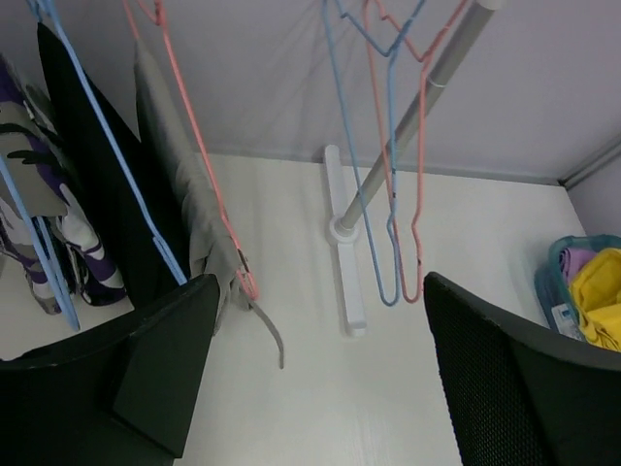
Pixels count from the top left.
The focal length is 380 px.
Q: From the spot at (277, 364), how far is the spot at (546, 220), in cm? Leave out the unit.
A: 68.0
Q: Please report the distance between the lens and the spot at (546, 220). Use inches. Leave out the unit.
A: 33.2
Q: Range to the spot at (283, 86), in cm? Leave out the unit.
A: 60.8
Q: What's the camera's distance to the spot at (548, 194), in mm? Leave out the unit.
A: 885
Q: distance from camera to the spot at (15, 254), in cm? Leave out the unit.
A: 37.6
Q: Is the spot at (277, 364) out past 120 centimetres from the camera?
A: No.
